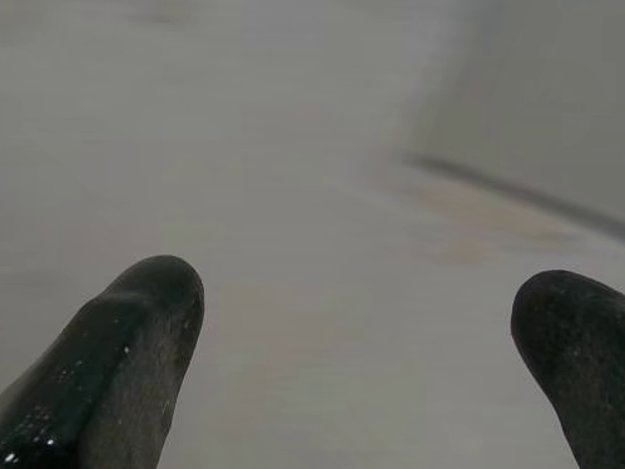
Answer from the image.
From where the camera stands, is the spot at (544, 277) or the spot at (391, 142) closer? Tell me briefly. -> The spot at (544, 277), it seems.
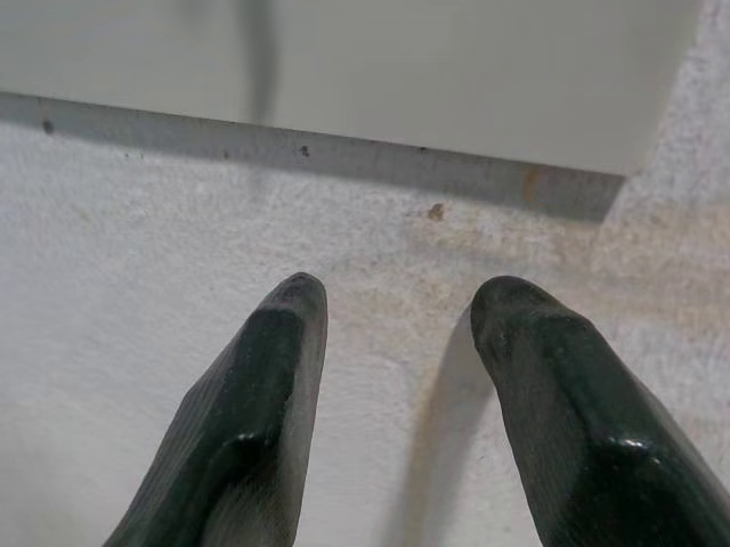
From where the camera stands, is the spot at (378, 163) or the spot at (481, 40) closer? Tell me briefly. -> The spot at (481, 40), it seems.
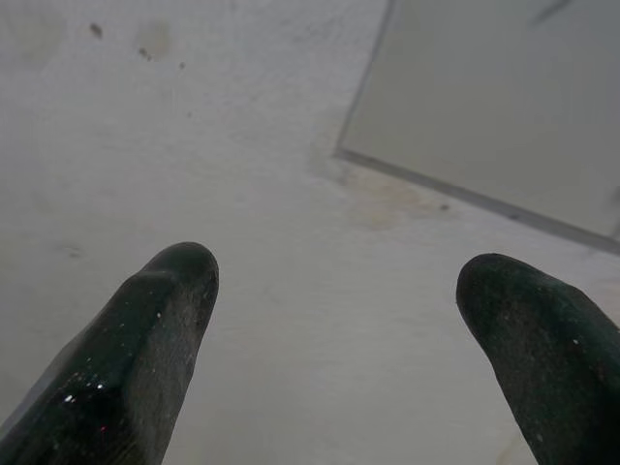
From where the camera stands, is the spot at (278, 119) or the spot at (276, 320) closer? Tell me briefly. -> The spot at (278, 119), it seems.
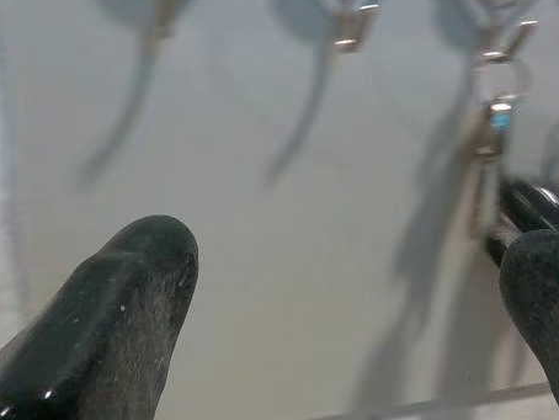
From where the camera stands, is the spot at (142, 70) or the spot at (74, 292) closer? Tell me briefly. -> The spot at (74, 292), it seems.
